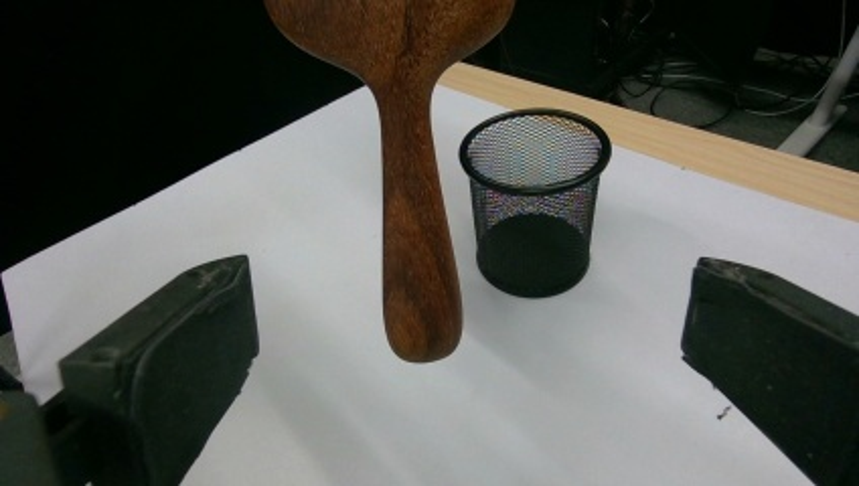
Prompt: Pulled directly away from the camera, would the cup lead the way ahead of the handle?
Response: yes

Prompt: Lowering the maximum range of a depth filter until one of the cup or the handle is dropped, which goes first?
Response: the cup

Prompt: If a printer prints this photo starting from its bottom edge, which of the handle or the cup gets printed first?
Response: the handle

